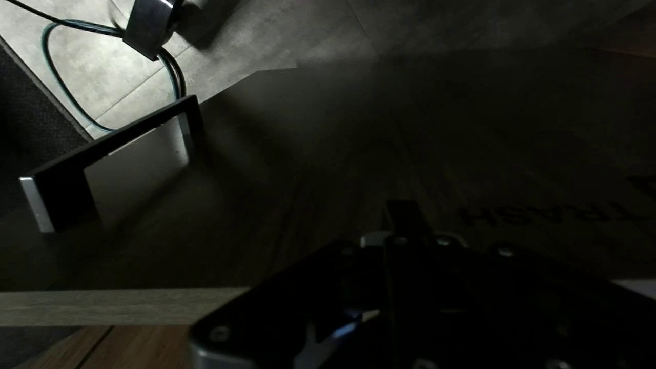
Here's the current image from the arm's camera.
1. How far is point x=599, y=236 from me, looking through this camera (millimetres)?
157 millimetres
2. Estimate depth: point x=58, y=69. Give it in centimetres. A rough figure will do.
94 centimetres
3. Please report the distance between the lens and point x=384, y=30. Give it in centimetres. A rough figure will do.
83 centimetres
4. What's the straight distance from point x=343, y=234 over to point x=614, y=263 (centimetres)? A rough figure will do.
11 centimetres
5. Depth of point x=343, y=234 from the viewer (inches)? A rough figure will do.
7 inches
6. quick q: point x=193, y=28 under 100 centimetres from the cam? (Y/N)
Y
